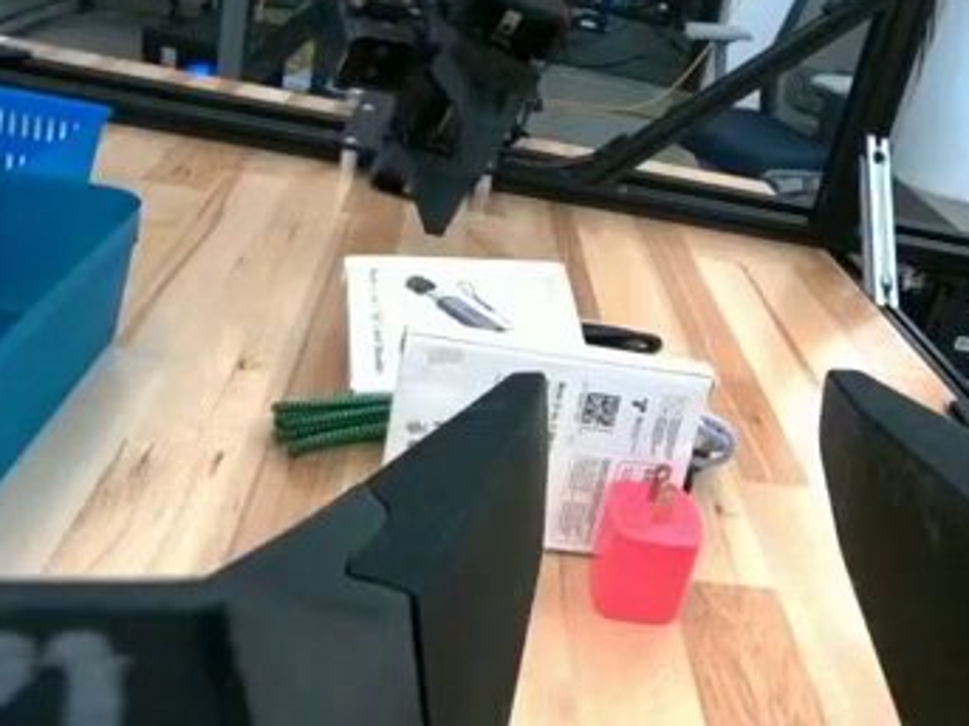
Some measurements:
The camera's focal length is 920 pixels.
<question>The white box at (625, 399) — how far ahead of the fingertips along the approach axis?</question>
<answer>~197 millimetres.</answer>
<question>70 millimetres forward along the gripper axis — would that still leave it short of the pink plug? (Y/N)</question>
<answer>Y.</answer>
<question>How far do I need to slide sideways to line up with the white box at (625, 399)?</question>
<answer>Left 5 millimetres.</answer>
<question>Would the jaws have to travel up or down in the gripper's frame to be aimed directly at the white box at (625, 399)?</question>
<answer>Down.</answer>
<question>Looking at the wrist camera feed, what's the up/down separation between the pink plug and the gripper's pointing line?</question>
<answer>Down 147 millimetres.</answer>
